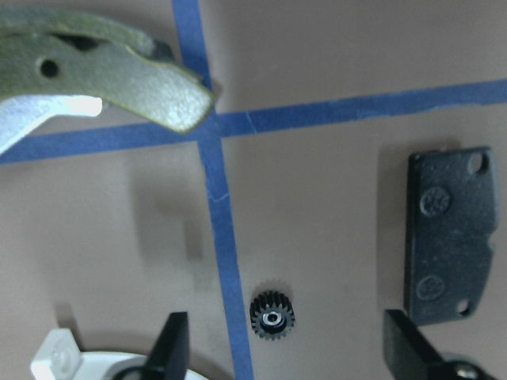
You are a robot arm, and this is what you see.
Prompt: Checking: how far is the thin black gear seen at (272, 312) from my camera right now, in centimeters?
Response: ~18.0 centimeters

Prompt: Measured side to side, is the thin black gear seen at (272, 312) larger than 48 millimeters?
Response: No

